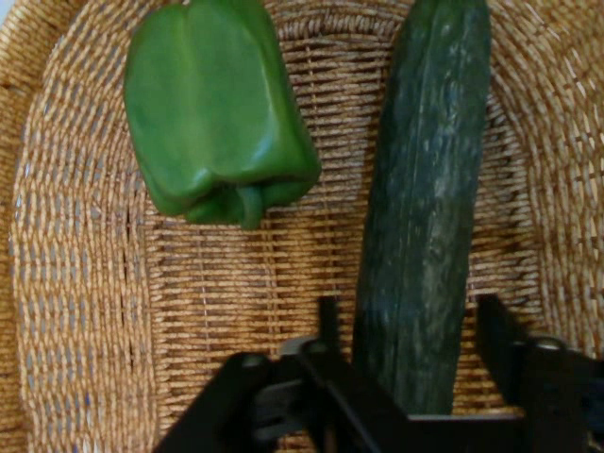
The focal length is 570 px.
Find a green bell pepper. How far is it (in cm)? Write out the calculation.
Location: (212, 113)
Endpoints: (133, 143), (292, 89)
Span in the image = √((292 - 133)² + (143 - 89)²) = 168 px
Real span ≈ 6.1 cm
Depth = focal length × real span / span in the image = 570 × 6.1 / 168 = 20.7 cm
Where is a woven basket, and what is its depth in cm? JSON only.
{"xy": [94, 282], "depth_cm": 26.1}
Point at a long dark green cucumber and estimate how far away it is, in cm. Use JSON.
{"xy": [425, 189], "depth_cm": 19.7}
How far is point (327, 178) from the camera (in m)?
0.256
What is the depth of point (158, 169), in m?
0.205
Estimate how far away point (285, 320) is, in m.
0.260
